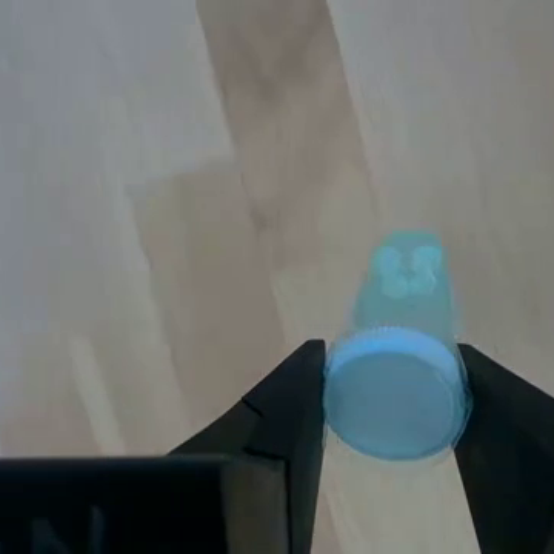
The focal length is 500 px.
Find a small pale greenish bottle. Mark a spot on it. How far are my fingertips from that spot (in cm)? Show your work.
Where the fingertips would meet: pixel (393, 369), depth ≈ 11.0 cm
Small pale greenish bottle: pixel (396, 357), depth ≈ 8.5 cm
Forward = object depth − fingertip depth = 8.5 − 11.0 = -2.5 cm
Right of the fingertips ≈ -0.2 cm
Down from the fingertips ≈ -0.6 cm
Straight-line distance = √(forward² + right² + down²) = √((-2.5)² + (-0.2)² + (-0.6)²) = 2.6 cm
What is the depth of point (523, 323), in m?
0.177
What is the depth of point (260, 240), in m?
0.190
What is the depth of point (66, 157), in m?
0.200
